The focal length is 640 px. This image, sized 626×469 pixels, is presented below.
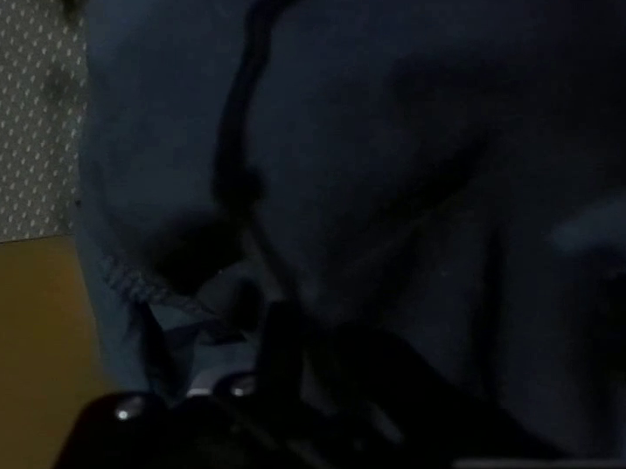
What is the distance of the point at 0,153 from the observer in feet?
4.08

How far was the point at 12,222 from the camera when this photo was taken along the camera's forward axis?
49.23 inches

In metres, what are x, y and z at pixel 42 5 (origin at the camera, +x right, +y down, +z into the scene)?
(-0.461, -0.391, 1.155)

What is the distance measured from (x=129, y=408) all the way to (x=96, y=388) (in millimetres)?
344

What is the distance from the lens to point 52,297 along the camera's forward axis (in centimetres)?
48.3

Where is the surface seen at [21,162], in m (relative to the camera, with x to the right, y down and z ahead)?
(-0.531, -0.129, 1.222)

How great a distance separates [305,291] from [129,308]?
0.21 metres

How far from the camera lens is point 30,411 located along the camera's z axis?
38.2 cm

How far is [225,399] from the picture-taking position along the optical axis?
112mm

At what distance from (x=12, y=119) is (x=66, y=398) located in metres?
0.96

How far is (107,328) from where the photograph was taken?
14.11 inches

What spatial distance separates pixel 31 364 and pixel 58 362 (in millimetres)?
18

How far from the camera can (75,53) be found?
1133mm

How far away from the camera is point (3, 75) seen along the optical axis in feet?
4.00

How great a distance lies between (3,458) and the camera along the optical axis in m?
0.35

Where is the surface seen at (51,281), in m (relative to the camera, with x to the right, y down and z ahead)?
(-0.196, 0.036, 0.497)
